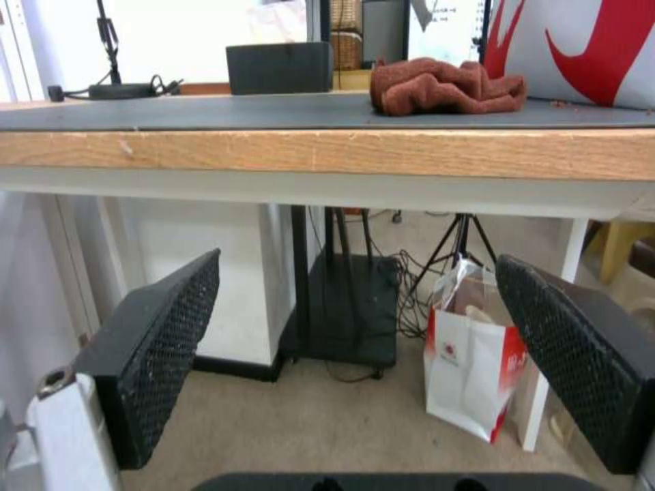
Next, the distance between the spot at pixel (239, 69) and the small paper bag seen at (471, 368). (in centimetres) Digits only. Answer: 86
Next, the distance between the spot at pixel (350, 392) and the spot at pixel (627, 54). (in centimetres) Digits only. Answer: 100
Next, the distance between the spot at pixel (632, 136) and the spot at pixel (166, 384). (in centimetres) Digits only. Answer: 26
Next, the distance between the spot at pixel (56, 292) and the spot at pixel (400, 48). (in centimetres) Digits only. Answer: 236
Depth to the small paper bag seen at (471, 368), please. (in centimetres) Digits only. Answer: 95
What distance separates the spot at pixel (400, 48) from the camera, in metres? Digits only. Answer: 2.48
